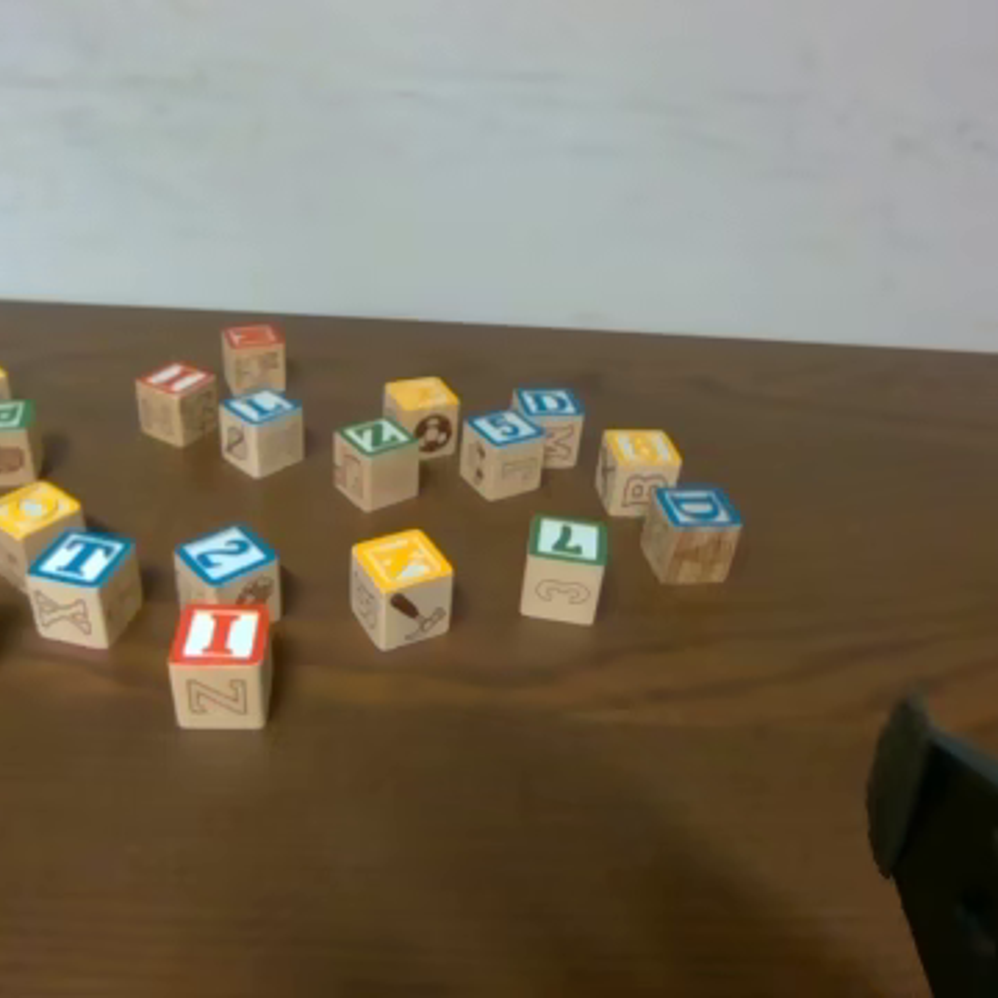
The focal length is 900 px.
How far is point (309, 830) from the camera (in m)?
0.272
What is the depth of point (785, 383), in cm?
54.8
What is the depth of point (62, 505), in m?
0.355
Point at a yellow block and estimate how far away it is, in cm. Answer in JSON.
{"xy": [403, 558], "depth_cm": 33.7}
